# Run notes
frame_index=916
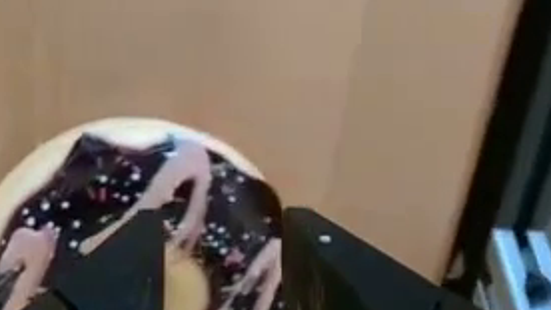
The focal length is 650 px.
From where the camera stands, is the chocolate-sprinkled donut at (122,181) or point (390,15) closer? The chocolate-sprinkled donut at (122,181)
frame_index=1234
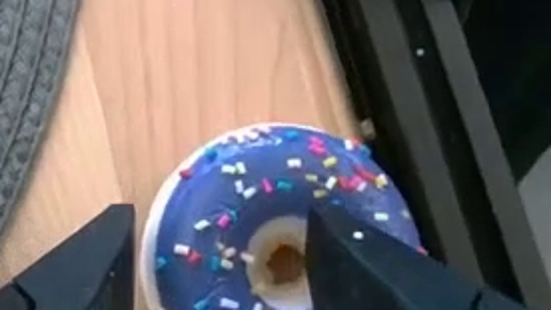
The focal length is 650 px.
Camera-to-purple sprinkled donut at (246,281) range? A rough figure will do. Around 0.12 metres
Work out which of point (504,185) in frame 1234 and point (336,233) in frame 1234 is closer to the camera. Point (336,233) in frame 1234
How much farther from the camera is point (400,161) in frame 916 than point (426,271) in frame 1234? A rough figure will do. 0.13 metres
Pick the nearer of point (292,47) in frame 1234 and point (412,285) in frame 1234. Point (412,285) in frame 1234
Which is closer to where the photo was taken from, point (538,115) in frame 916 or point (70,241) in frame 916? Point (70,241) in frame 916
